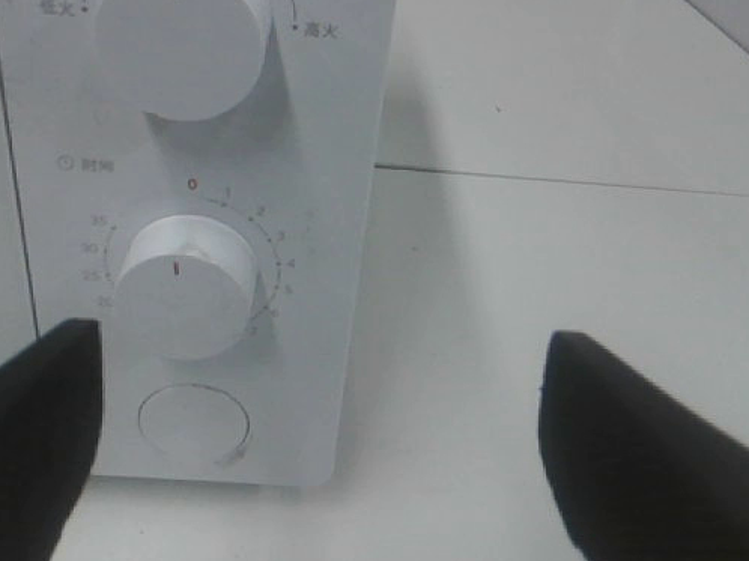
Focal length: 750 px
To face the knobs at 182,20 head-on, the hand should translate 3.0cm left and 4.7cm up.
For the fingertips to be even with the knobs at 182,20, the arm must advance 6.0cm.
